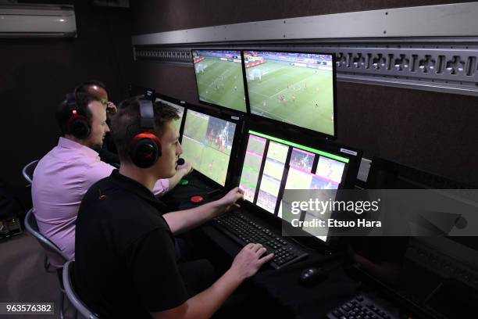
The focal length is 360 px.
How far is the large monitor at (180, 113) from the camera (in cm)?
222.9
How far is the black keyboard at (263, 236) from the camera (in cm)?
142.0
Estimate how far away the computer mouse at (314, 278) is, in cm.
114.6
